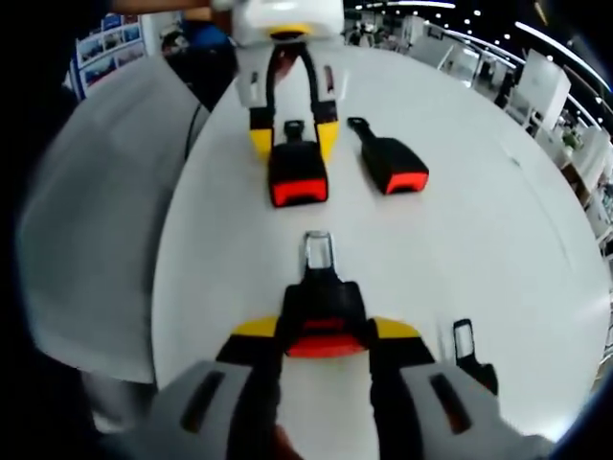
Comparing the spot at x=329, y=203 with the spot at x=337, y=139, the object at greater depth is the spot at x=337, y=139.
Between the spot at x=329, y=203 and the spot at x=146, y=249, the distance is 20.3 centimeters.
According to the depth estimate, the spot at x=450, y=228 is 16.1 centimeters from the camera.
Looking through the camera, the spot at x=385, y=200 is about 17.8 centimeters away.
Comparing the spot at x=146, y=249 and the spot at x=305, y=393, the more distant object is the spot at x=146, y=249.
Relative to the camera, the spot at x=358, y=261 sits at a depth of 14.7 centimeters.
